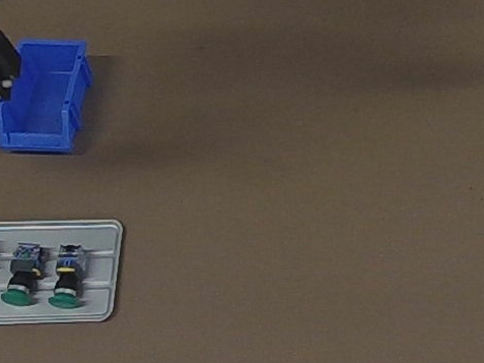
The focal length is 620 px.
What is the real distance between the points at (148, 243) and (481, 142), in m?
0.549
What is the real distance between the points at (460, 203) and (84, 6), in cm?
76.1
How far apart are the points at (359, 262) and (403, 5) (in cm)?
52.3
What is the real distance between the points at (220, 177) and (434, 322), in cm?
37.5
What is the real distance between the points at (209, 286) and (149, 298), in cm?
8.4
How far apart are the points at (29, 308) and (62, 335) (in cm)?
6.0
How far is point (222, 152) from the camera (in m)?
1.001
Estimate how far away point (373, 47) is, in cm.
113.7
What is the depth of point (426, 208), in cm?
95.4
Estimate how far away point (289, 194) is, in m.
0.963
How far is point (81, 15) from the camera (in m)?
1.172
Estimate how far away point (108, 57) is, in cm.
110.9
